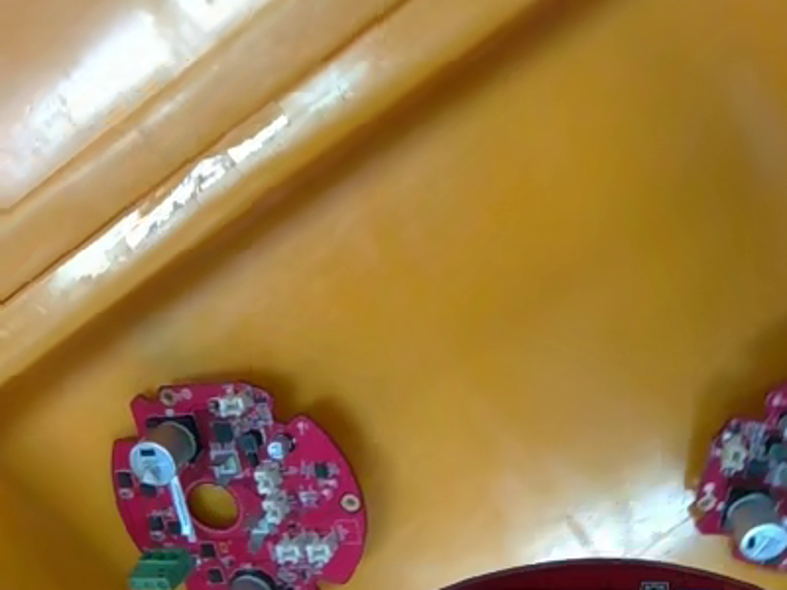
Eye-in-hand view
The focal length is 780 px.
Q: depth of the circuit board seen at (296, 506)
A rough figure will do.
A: 26 centimetres
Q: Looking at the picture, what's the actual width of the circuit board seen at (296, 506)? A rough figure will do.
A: 9 centimetres
